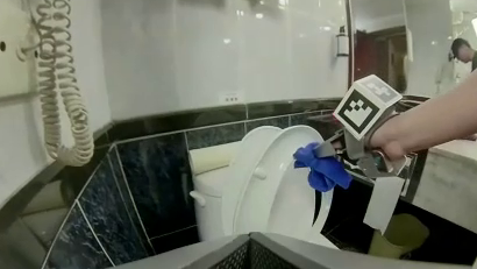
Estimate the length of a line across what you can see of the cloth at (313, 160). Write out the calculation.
Real size ≈ 12.2 cm
Edge pixels: (301, 146), (336, 186)
Size in the image = √((336 - 301)² + (186 - 146)²) = 53 px
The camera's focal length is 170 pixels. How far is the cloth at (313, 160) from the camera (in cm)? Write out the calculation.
Depth = focal length · real size / size in the image = 170 · 12.2 / 53 = 39.1 cm
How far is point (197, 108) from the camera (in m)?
0.577
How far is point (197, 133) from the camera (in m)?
0.599
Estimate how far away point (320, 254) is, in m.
0.076
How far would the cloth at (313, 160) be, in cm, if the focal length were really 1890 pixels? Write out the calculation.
Depth = focal length · real size / size in the image = 1890 · 12.2 / 53 = 435.1 cm
